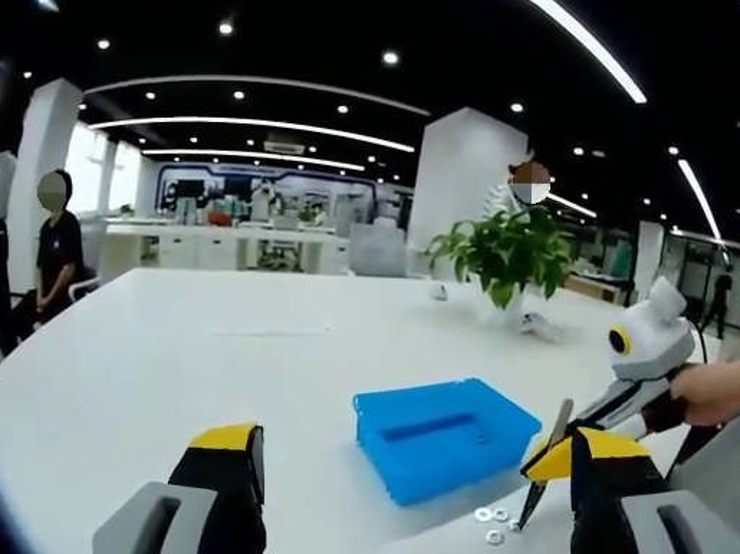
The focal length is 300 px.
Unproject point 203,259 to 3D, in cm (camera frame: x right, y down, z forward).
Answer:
(-145.5, -16.0, 234.6)

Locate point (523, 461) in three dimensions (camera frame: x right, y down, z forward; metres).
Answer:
(0.161, 0.206, 0.257)

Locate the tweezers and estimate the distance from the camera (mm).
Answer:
[565,418], 181 mm

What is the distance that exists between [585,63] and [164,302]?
3.172 meters

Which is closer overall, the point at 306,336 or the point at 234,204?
the point at 306,336

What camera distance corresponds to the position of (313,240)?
294.2cm

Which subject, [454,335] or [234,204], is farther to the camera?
[234,204]

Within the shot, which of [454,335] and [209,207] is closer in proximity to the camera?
[454,335]

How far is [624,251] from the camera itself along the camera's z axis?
1.362 metres

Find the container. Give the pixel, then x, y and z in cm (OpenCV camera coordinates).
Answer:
[424,474], at (3.7, 15.6, 20.0)

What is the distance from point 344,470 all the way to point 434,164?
3553 millimetres

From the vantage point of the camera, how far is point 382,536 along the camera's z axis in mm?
174

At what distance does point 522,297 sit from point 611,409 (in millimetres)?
567

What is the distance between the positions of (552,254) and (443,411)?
51.7cm

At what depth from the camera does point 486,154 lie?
296.0 centimetres

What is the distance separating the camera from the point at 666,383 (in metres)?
0.133

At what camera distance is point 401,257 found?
247.7 cm

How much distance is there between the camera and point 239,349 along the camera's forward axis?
1.560ft

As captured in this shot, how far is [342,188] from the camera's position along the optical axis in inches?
203.95
